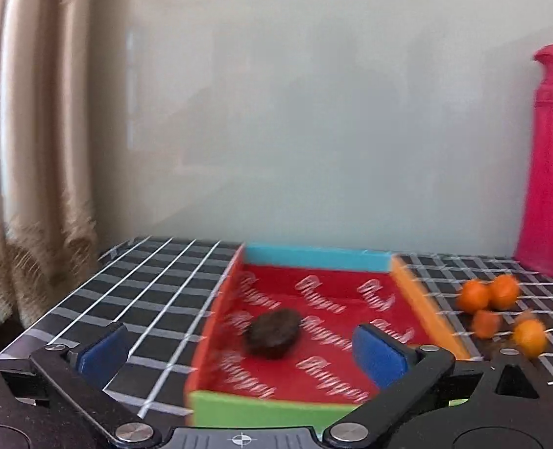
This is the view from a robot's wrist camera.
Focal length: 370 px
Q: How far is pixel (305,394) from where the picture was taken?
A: 24.5 centimetres
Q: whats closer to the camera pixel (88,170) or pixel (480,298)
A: Pixel (480,298)
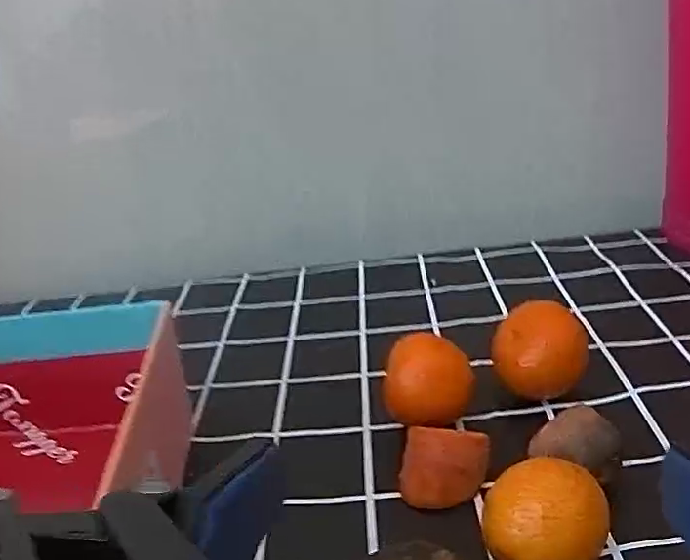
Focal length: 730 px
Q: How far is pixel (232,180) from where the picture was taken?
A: 51.1 centimetres
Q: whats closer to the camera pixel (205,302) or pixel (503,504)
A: Pixel (503,504)
